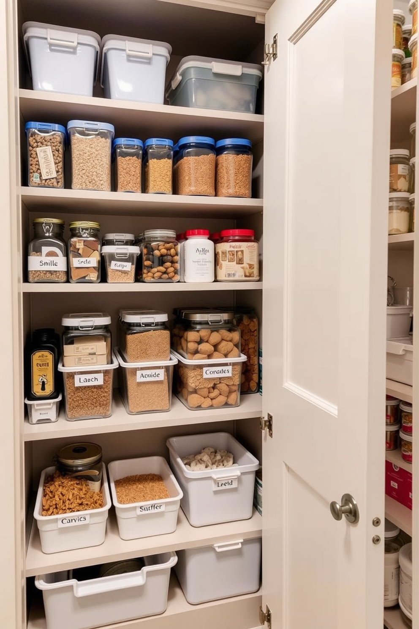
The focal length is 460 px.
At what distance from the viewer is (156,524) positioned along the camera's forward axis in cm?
148

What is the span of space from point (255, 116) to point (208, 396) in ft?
3.06

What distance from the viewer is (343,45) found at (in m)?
0.99

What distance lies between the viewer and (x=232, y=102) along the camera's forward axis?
151 cm

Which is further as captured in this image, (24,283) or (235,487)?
(235,487)

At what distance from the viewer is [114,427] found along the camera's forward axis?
142cm

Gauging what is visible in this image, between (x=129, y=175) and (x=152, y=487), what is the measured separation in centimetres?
106

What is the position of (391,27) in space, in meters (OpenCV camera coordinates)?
(0.32, -0.51, 0.82)

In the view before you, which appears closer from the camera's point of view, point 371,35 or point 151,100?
point 371,35

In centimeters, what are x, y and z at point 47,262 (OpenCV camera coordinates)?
(-48, -15, 136)

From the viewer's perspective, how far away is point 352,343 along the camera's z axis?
908 mm

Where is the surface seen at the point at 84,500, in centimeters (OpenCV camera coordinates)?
(-39, 57, 143)

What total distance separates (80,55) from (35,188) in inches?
16.4

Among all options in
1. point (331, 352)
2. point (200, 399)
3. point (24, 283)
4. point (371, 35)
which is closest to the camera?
point (371, 35)

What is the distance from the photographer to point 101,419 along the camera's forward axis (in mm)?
1452

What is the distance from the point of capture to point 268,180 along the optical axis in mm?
1401

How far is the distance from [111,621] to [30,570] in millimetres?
322

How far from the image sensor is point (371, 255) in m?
0.84

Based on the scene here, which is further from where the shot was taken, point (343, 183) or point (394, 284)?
point (394, 284)

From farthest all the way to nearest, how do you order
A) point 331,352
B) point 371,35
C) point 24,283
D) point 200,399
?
point 200,399 > point 24,283 > point 331,352 > point 371,35

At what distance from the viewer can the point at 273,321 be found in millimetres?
1375

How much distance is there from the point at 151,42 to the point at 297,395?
113 centimetres

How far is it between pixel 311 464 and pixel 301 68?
1.01 m
